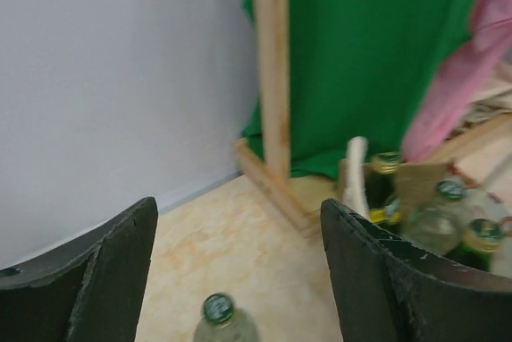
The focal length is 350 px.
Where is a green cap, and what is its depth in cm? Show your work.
Location: (219, 304)
Opposite edges: (203, 308), (234, 308)
Size in pixels = 234 − 203 = 31 px
True size ≈ 2.6 cm
Depth = focal length × true size / size in pixels = 350 × 2.6 / 31 = 29.4 cm
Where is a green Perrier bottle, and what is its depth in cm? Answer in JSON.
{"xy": [483, 237], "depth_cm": 28.9}
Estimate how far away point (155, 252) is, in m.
0.542
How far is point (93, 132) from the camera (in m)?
0.507
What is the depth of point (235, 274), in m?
0.498
